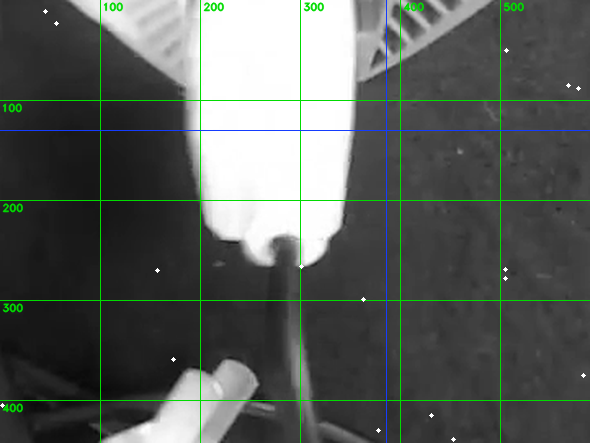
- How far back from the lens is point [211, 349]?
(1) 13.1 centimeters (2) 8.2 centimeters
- 1
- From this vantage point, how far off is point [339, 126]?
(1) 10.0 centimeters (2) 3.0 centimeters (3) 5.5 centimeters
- 1
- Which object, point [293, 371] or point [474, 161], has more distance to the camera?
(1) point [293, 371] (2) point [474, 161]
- 2
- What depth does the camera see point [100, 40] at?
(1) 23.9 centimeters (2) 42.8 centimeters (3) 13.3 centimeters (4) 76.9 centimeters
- 3
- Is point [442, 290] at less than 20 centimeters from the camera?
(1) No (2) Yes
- 2
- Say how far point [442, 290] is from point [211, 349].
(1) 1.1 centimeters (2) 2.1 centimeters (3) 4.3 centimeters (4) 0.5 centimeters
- 3
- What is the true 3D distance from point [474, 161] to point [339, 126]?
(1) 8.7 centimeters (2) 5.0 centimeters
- 2
